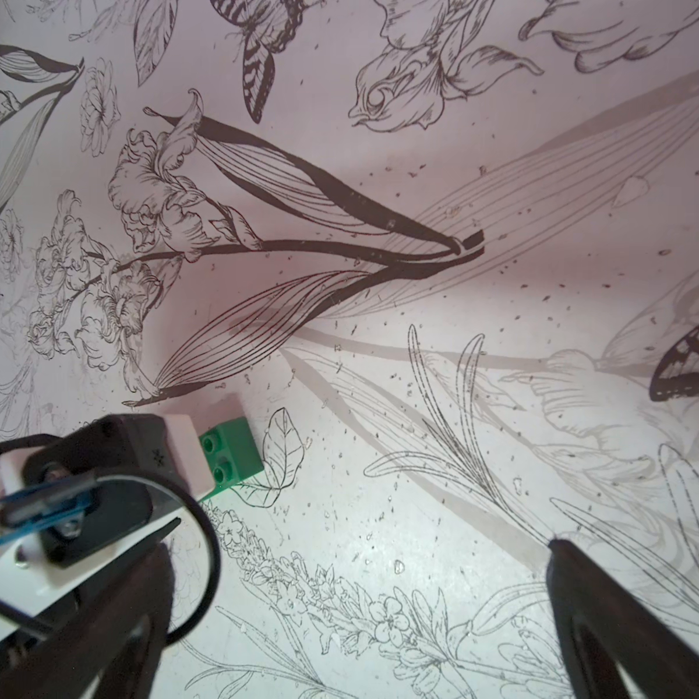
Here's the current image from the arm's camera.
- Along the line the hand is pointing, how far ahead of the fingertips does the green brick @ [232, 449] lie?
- 10.6 cm
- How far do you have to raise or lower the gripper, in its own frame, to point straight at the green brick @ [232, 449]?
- Down: 5.8 cm
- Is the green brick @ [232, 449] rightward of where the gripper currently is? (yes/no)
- No
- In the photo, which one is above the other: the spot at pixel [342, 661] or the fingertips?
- The fingertips
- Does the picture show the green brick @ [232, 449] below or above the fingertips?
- Above
